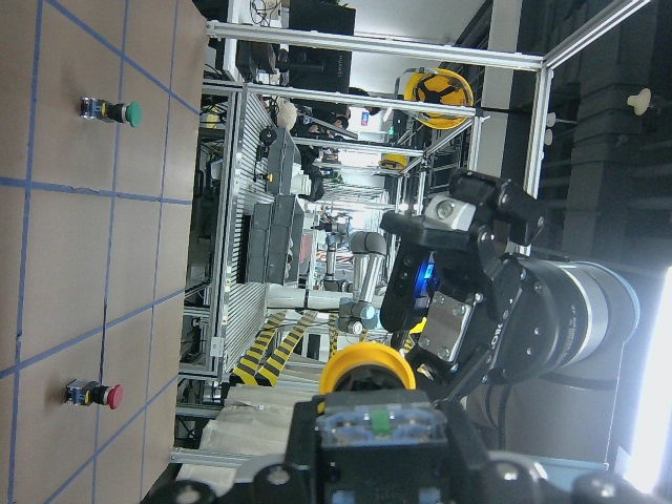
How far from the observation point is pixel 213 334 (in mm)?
1828

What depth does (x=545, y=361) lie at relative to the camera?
264 millimetres

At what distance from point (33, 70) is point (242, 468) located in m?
0.657

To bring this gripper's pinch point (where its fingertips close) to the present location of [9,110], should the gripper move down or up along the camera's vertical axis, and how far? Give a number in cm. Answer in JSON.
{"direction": "up", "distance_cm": 22.7}

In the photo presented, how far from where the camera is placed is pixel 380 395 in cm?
14.9

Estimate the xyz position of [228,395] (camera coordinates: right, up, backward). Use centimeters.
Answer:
(-48.4, -61.9, -213.4)

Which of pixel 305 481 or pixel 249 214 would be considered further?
pixel 249 214

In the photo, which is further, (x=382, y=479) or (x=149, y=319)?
(x=149, y=319)

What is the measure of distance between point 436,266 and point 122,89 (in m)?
0.802

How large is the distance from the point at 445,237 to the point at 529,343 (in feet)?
0.349

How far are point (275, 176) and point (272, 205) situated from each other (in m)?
0.265

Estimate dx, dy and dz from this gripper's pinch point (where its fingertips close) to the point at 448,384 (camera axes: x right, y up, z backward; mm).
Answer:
(42, -8, -82)

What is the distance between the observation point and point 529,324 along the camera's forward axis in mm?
267

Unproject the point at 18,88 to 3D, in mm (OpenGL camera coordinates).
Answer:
(-387, 200, -585)

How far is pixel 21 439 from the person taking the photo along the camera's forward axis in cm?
66.3

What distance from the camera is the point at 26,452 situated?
68.0 cm

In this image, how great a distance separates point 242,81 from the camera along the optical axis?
188.0 centimetres

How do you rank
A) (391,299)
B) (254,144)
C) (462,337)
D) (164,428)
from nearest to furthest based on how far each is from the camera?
(462,337) → (391,299) → (164,428) → (254,144)

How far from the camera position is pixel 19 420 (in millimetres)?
656

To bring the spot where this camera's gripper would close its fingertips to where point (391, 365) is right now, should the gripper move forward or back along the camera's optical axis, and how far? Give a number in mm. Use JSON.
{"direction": "forward", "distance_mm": 26}

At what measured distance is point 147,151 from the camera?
999mm

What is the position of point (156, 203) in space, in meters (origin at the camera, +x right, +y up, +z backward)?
(-0.401, 0.112, -1.074)

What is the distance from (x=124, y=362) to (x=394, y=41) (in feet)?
3.312

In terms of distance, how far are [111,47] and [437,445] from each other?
2.893ft

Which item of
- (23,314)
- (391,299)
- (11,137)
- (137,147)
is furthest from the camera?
(137,147)

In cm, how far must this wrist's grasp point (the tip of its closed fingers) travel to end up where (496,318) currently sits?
11.0
